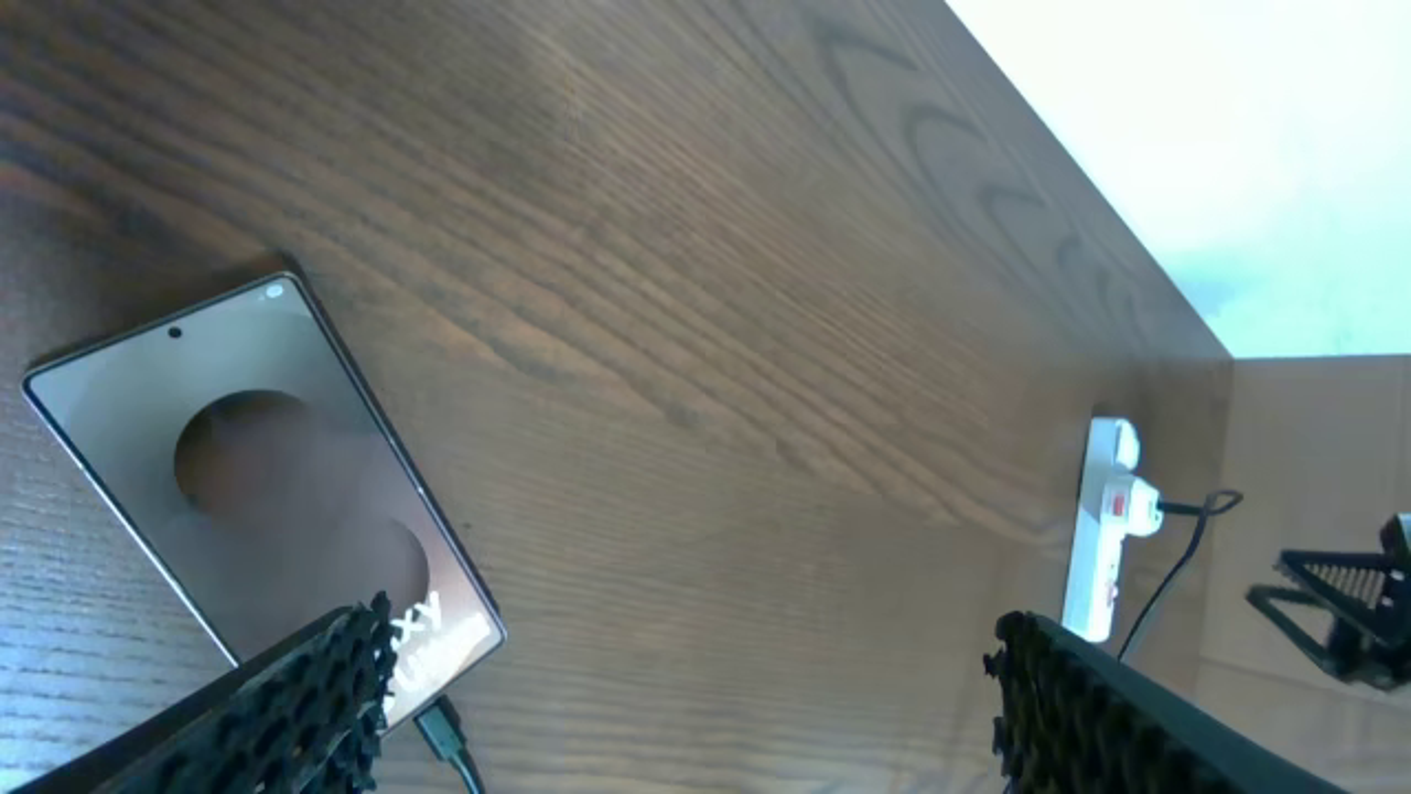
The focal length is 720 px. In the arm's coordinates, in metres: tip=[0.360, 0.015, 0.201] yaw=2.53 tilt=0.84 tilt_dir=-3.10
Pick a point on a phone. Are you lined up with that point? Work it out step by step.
Phone: at (243, 475)
Going straight down, the gripper lands at: (320, 501)
Error right in the picture ≈ -0.022 m
Error up in the picture ≈ 0.011 m
Picture right, in the arm's axes = (cos(yaw), sin(yaw)) = (cos(2.53), sin(2.53)) = (-0.819, 0.574)
Picture up, in the arm's axes = (-sin(yaw), cos(yaw)) = (-0.574, -0.819)
Move = error right × picture right + error up × picture up = -0.022 × (-0.819, 0.574) + 0.011 × (-0.574, -0.819) = (0.012, -0.022) m
Goal = tip + move = (0.360, 0.015) + (0.012, -0.022) = (0.372, -0.007) m
Distance to move = √(0.012² + (-0.022)²) = 0.025 m
Lined up (within 0.02 m)? 0.025 ≥ 0.02, so no
